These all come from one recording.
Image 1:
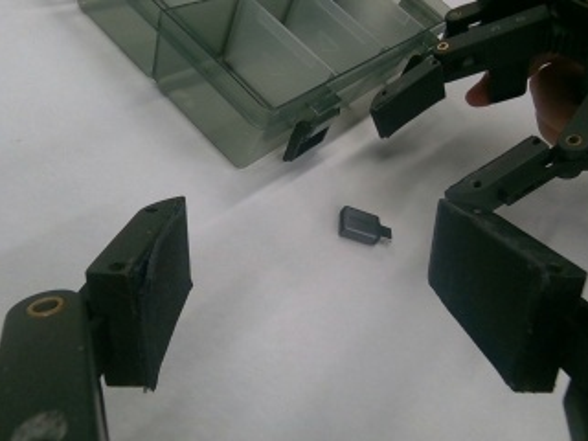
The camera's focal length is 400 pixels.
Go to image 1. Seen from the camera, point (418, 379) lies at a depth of 170 mm.
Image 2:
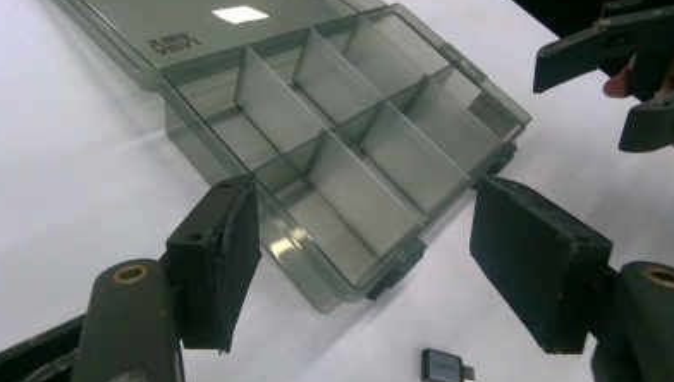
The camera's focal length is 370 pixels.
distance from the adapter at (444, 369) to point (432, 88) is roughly 164 mm
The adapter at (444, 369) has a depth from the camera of 174 mm.
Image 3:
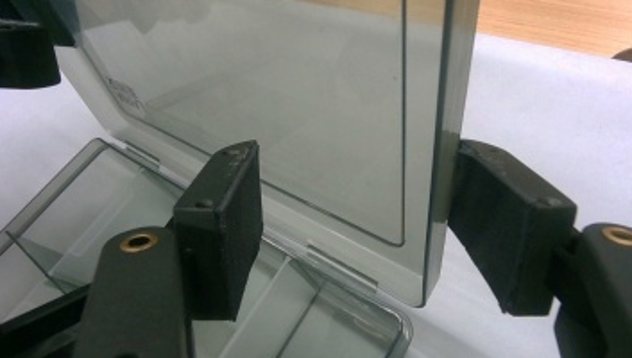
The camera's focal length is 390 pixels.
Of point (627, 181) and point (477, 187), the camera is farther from point (627, 181).
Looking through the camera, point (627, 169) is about 171 mm away.
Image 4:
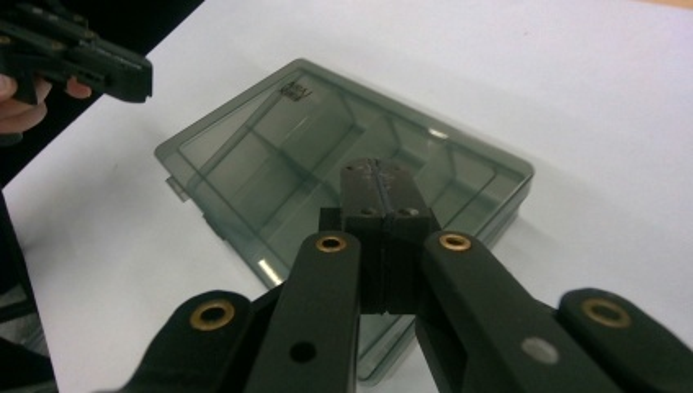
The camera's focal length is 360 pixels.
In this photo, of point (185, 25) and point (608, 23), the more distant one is point (185, 25).
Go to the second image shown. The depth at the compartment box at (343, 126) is 193 mm.
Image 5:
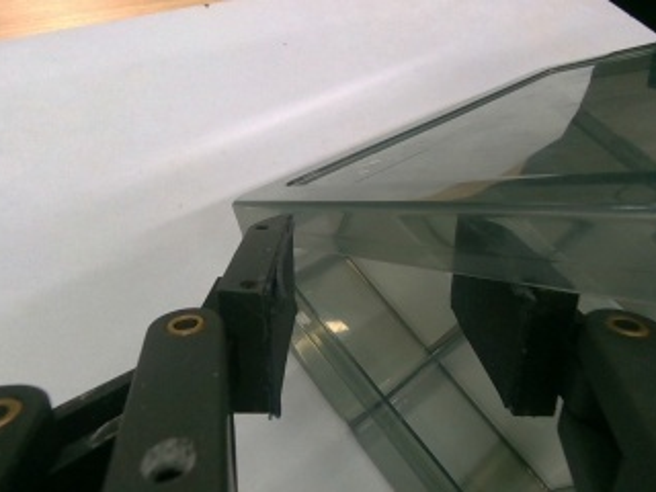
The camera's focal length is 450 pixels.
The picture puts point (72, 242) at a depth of 172 mm.
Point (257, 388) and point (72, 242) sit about 130 mm from each other.
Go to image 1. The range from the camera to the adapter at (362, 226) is 190 mm.
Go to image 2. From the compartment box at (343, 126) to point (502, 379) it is 153 mm.
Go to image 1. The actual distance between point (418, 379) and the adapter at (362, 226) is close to 70 mm.
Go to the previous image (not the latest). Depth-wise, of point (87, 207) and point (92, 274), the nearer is point (92, 274).
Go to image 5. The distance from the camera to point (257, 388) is 78 mm.
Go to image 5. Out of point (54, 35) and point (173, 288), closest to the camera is point (173, 288).
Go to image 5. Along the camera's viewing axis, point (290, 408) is 156 mm out.
